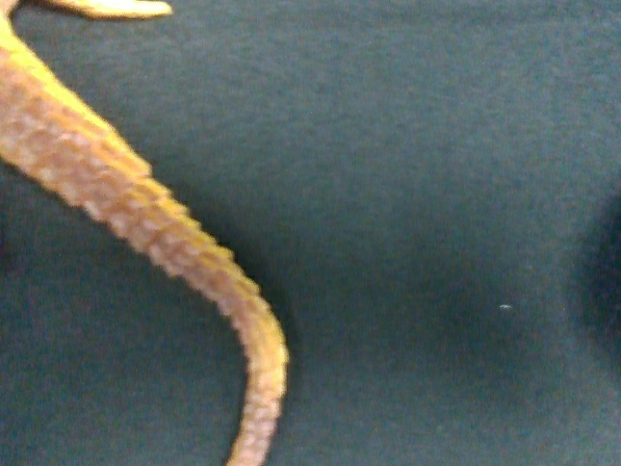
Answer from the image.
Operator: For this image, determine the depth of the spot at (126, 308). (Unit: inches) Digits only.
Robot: 6.3
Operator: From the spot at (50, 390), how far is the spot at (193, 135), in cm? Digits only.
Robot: 7.3
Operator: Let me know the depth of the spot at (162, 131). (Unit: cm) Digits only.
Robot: 15.9
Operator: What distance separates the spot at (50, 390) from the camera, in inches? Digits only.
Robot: 6.3
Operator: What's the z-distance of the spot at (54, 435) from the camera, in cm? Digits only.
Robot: 15.9
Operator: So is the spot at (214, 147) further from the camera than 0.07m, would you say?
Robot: yep
